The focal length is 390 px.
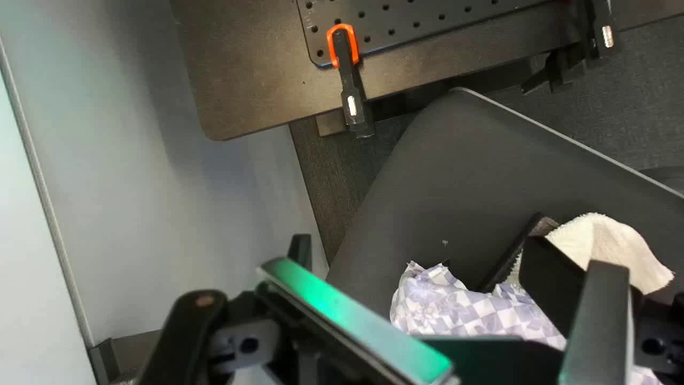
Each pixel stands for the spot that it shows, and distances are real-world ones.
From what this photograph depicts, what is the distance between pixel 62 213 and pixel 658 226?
619 millimetres

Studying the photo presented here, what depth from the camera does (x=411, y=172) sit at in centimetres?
46.5

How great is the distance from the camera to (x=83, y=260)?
0.399m

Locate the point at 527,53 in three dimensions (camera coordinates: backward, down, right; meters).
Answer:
(-0.390, -0.141, 0.183)

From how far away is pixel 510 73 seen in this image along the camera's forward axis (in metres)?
0.931

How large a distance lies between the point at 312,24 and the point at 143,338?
0.387 meters

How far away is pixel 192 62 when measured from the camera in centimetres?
46.3

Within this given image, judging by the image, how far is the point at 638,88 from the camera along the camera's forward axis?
1.092 metres

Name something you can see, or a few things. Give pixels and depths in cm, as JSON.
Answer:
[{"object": "checkered cloth", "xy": [469, 315], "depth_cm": 36.7}, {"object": "black table", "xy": [251, 79], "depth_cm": 44.9}, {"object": "clamp", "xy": [349, 91], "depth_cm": 38.7}]

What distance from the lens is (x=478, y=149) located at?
0.448 metres

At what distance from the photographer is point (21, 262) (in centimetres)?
33.7

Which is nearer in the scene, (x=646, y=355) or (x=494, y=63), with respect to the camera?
(x=646, y=355)

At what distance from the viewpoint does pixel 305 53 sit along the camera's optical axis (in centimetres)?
43.2

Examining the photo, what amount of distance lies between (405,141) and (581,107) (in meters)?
0.920

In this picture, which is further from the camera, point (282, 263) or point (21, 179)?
point (21, 179)

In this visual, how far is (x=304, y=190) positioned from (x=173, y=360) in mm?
1286

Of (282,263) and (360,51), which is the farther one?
(360,51)

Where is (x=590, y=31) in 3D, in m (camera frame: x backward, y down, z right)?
(-0.344, -0.143, 0.216)
